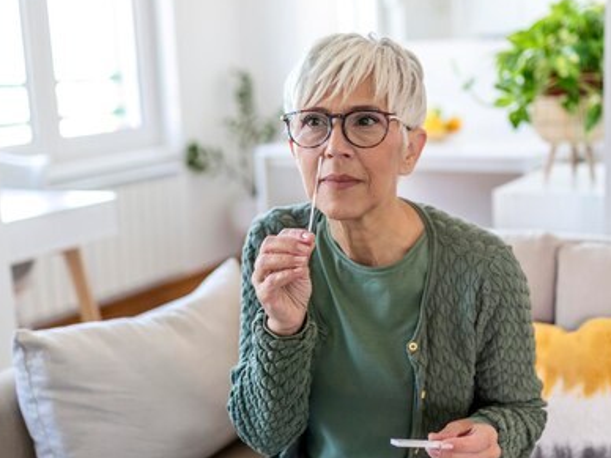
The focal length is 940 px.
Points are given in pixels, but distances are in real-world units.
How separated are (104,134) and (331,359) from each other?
278 cm

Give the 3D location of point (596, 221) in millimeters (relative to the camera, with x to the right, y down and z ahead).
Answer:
(761, -21, 2441)

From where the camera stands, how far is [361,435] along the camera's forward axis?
1.36 metres

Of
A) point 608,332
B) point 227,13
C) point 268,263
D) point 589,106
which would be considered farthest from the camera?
point 227,13

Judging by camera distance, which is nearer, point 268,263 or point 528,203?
point 268,263

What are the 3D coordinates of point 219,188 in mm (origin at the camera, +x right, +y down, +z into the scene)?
(-411, -196, 4487)

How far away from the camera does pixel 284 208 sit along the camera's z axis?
1460mm

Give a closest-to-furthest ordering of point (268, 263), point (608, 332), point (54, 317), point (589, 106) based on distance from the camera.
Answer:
point (268, 263), point (608, 332), point (589, 106), point (54, 317)

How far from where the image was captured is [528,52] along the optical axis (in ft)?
8.32

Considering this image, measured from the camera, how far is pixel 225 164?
4507mm

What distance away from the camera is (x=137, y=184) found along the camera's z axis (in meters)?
3.95

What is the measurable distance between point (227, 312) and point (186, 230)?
242cm

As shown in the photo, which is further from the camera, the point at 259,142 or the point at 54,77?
the point at 259,142

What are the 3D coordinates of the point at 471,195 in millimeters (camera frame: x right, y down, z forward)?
(639, -127, 3589)

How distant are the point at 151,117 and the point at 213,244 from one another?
0.68m

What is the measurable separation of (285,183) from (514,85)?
125 centimetres

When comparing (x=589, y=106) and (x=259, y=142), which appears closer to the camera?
(x=589, y=106)

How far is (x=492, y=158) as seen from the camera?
3236 mm

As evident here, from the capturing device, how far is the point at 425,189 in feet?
11.9

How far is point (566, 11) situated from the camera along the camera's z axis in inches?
99.3

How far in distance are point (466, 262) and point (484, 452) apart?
0.90ft

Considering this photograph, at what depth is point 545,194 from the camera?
2.48 m

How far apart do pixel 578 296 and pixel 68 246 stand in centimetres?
137
